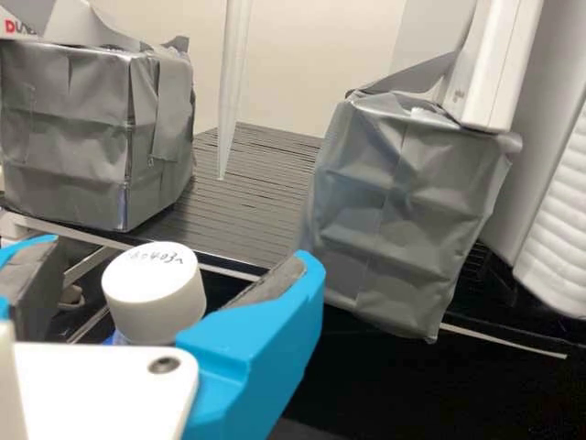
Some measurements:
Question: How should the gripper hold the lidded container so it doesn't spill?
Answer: Keep it upright and grip gently

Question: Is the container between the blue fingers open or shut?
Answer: Shut, with its lid on

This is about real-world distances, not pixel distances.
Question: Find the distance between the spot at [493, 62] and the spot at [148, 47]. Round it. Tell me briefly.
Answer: Roughly 23 centimeters.

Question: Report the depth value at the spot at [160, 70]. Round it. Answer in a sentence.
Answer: That's 27 centimeters.

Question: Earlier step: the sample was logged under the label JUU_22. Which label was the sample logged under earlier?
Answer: JUU_22

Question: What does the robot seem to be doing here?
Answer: It seems to be gripping or handling a capped container at a lab-style workstation.

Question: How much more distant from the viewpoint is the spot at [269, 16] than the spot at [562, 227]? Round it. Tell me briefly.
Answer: 49 centimeters.

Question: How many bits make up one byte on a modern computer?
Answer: Eight bits

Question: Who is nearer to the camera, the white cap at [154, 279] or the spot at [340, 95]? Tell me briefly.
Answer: Should be the white cap at [154, 279].

